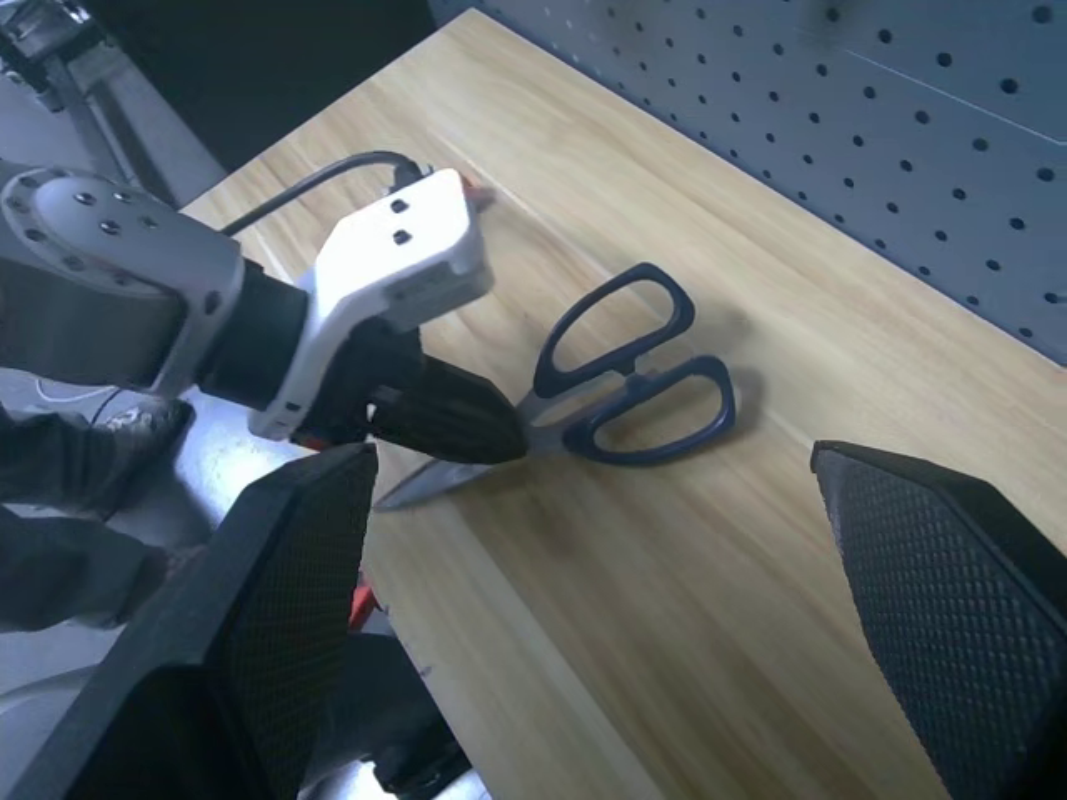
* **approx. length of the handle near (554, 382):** 9.1 cm
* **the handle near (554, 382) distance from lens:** 32.0 cm
